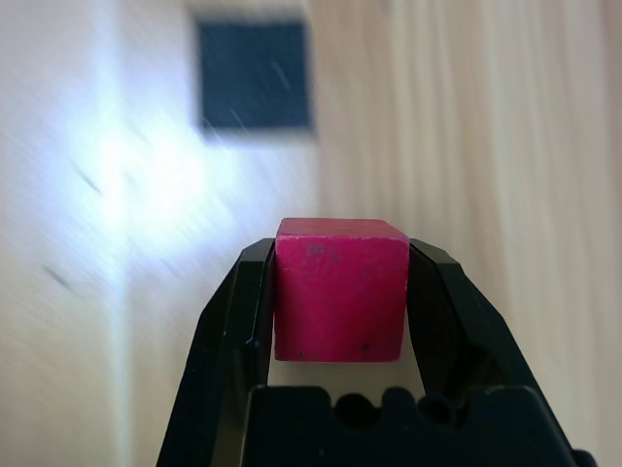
> How far from the camera would you say the red block at (340,290) is? Tell me briefly.
Roughly 11.5 centimeters from the viewpoint.
> Camera distance of point (403,276)? Tell me briefly.
Maybe 11.5 centimeters.
> How far back from the lens is point (396,402)? Tell me briefly.
Depth: 6.1 centimeters.
> Work out how far the red block at (340,290) is from point (403,276). Tell me briefly.
approx 1.9 centimeters
